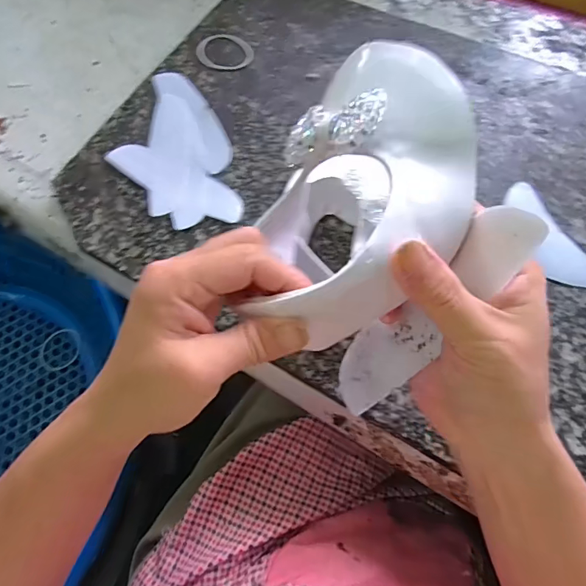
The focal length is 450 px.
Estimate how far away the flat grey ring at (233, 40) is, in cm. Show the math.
Opposite edges: (195, 52), (254, 52)
Actual size ≈ 6.1 cm
Apparent size = 254 - 195 = 59 px
Distance from the camera = focal length · actual size / apparent size = 450 · 6.1 / 59 = 46.5 cm
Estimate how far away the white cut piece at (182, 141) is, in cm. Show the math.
Opposite edges: (155, 75), (236, 222)
Actual size ≈ 15.5 cm
Apparent size = √((236 - 155)² + (222 - 75)²) = 168 px
Distance from the camera = focal length · actual size / apparent size = 450 · 15.5 / 168 = 41.5 cm
